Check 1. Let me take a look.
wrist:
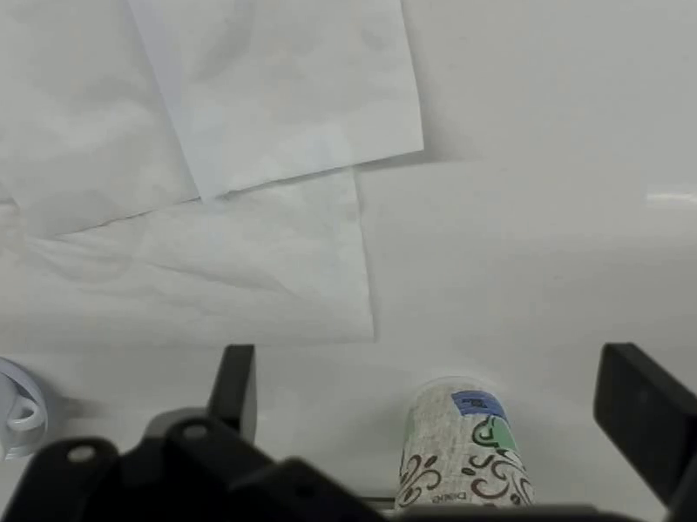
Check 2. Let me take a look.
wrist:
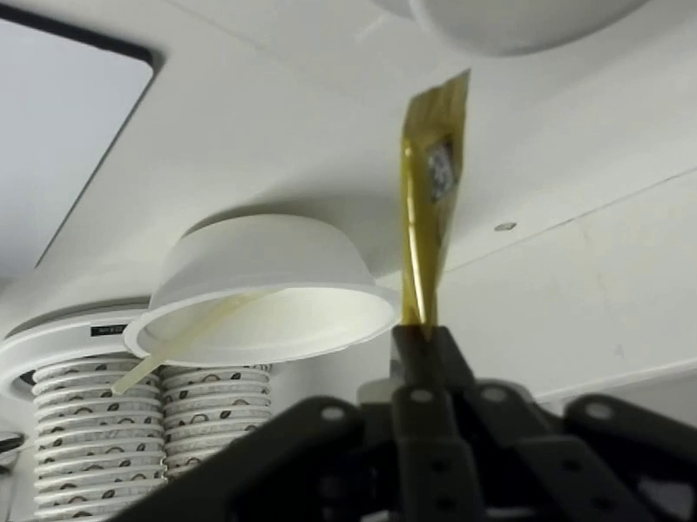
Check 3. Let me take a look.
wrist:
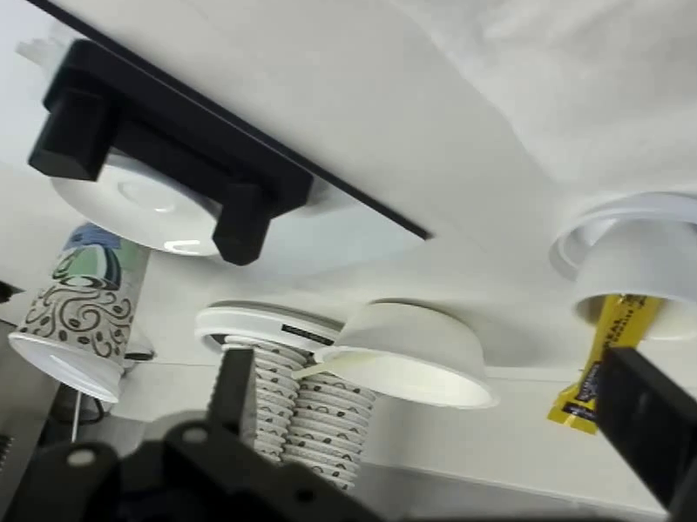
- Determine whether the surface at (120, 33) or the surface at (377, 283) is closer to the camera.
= surface at (120, 33)
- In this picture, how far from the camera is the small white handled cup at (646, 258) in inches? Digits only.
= 11.2
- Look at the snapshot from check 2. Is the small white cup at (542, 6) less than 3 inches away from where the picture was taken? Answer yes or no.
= no
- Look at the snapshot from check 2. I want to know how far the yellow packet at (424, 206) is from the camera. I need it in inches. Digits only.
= 6.0
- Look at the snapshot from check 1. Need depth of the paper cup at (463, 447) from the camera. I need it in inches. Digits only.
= 13.4
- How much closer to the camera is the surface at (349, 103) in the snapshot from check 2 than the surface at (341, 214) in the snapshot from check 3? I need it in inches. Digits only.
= 5.1
